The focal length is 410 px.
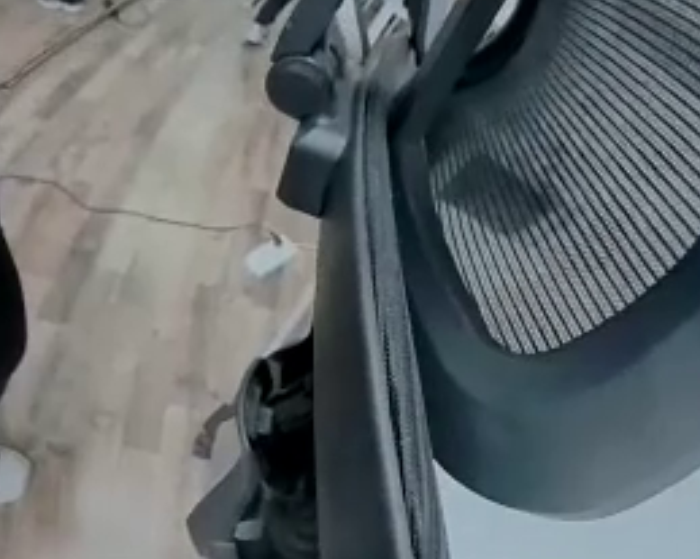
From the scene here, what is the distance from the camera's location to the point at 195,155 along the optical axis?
1.647m

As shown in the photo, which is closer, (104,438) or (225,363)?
(104,438)

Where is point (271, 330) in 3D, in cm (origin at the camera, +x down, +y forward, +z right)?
(16.6, 135.9, -26.4)

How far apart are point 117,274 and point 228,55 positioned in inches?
65.99

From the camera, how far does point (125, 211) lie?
1.308 metres

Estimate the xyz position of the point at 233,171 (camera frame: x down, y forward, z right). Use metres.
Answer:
(-0.452, 1.707, -0.477)

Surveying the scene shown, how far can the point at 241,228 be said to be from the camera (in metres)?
1.549

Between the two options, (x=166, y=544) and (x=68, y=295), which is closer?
(x=166, y=544)

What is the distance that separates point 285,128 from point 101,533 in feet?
6.270

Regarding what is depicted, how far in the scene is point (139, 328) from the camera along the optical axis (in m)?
1.110

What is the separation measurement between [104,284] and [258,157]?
0.952 metres

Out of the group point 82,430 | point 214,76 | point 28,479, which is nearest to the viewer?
point 28,479

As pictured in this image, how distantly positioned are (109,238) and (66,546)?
87.5cm

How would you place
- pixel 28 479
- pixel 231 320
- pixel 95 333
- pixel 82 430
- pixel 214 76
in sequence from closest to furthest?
pixel 28 479
pixel 82 430
pixel 95 333
pixel 231 320
pixel 214 76

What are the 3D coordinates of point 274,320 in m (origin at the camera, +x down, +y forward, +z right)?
(0.133, 1.388, -0.259)

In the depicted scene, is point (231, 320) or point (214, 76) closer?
point (231, 320)

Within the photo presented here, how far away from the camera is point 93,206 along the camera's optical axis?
1.257 meters

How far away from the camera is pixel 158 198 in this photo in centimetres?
141.6

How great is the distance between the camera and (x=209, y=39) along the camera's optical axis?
2307mm

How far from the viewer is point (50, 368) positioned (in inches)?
36.05

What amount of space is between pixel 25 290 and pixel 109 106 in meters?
0.923

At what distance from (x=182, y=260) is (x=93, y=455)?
2.174ft

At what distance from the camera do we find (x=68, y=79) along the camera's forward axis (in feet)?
5.080
